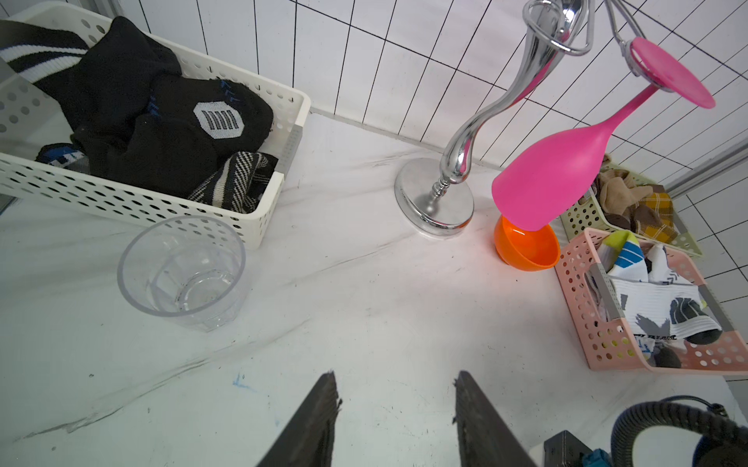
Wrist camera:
- To put the white basket at column 97, row 192 where the orange bowl at column 541, row 250 is, should it go right or left in the photo?
(1) right
(2) left
- (1)
- To place the plain black fabric sock at column 196, row 101 at the orange bowl at column 541, row 250, which direction across the image would it travel, left or right?
(1) right
(2) left
- (1)
- To reach the plain black fabric sock at column 196, row 101 in this image, which way should the white basket at column 97, row 192 go vertically?
(1) down
(2) up
- (2)
- Would the gripper fingertips undershoot the white basket at column 97, row 192 given a forward move of 0.1 meters?
(1) No
(2) Yes
- (2)
- Would a robot that picked up the plain black fabric sock at column 196, row 101 and carried it to the orange bowl at column 541, row 250 need to move it farther from the camera or closer to the camera?
(1) farther
(2) closer
- (1)
